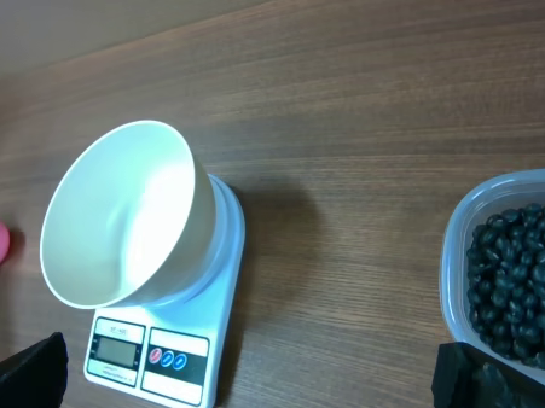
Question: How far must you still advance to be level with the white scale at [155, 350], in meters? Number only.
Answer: 0.197

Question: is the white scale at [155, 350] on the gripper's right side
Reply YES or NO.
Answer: NO

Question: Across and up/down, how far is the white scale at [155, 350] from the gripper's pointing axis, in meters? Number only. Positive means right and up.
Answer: (-0.093, -0.184)

